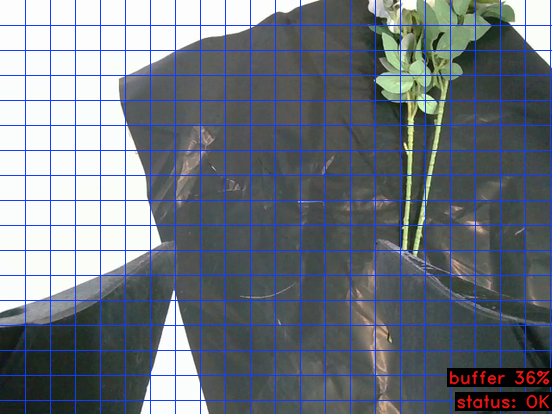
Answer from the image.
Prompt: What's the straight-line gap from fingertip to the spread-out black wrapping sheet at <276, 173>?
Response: 25.4 cm

